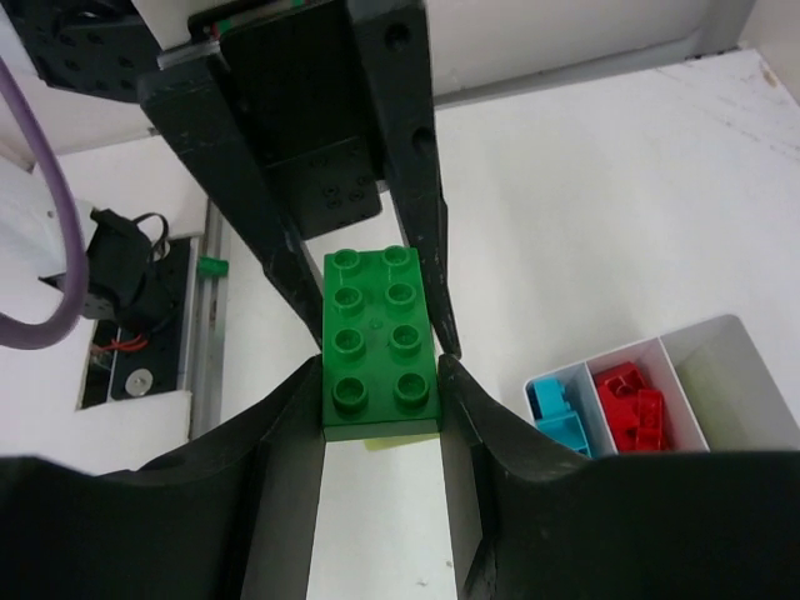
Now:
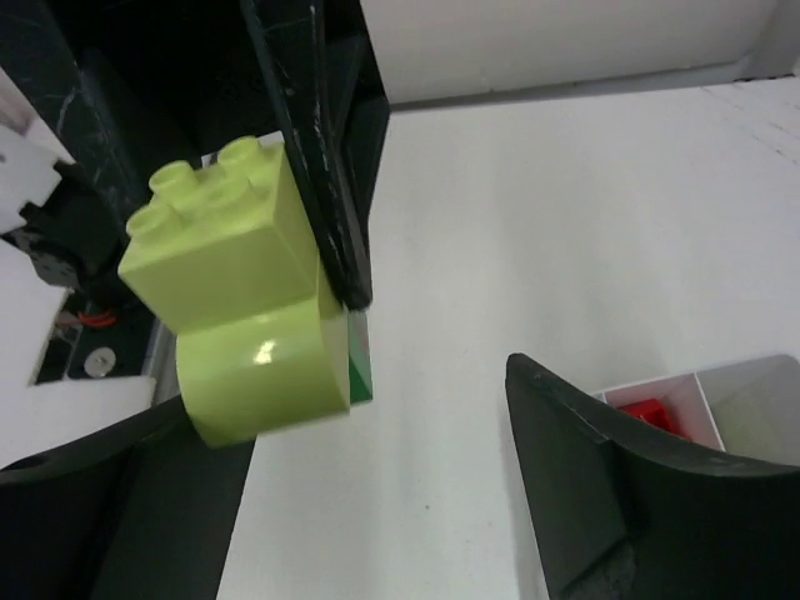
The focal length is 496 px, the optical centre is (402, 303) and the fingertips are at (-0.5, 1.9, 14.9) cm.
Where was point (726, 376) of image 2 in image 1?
[687, 336]
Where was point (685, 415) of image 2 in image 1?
[654, 373]
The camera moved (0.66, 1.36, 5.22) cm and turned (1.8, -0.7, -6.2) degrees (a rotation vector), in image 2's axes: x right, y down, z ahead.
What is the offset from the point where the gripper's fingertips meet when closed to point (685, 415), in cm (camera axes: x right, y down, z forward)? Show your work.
In image 1: (654, 373)
Lens distortion: small
With the camera's turn undone = (654, 373) rotated by (-1.8, 0.7, 6.2) degrees = (653, 417)
Shift in x = 653 - 685 = -32 px
Pixels from centre = 653 - 402 = 251 px
Depth = (focal length × move right - pixels from centre × move ahead) / shift = (496 × 0.66 - 251 × 5.22) / (-32) = (327.36 - 1310.22) / (-32) = -982.86 / (-32) = 30.7 cm
Right of the camera ≈ 17.8 cm
Down from the camera ≈ 7.0 cm
Offset = (right, down, depth) - fingertips = (17.8, 7.0, 30.7) - (-0.5, 1.9, 14.9) = (18.3, 5.1, 15.8) cm
Would closing now pinch that exact spot? no
